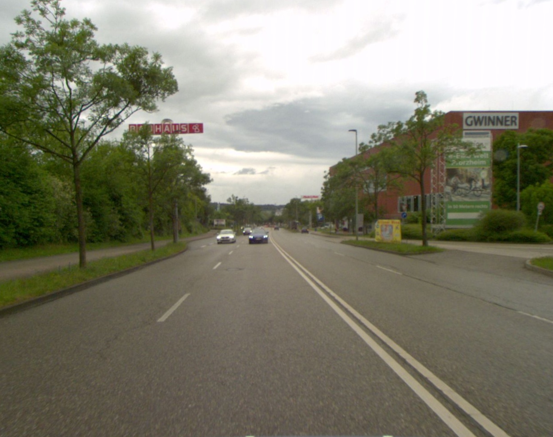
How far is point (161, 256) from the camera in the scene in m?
21.6

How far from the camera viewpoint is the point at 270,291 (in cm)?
1041

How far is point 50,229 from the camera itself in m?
23.3

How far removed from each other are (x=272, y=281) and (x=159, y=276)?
4792 millimetres

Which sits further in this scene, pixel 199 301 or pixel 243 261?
pixel 243 261

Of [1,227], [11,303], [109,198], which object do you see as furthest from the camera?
[109,198]

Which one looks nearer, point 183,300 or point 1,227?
point 183,300

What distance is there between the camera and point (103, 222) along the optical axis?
105 feet

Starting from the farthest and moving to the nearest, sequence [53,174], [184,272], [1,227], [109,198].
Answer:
[109,198] → [53,174] → [1,227] → [184,272]

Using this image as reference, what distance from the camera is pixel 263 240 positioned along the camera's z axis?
40097 mm

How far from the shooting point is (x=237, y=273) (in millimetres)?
14588

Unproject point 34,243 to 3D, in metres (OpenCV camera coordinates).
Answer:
(-14.38, 1.49, 23.21)

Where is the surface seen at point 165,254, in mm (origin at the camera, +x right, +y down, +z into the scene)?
(-6412, 2033, 22942)

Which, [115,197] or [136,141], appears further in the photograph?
[115,197]

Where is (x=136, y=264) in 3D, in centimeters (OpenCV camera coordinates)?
(-611, 196, 1719)

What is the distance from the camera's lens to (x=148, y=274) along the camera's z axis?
15.5m

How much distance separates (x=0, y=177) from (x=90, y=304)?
1541 centimetres

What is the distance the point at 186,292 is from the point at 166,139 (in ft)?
43.9

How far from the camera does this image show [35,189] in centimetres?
2239

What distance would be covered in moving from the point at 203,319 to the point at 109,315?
6.77 feet

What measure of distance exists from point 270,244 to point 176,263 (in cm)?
1536

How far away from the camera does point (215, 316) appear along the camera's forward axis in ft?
25.4

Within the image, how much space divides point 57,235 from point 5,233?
6179mm
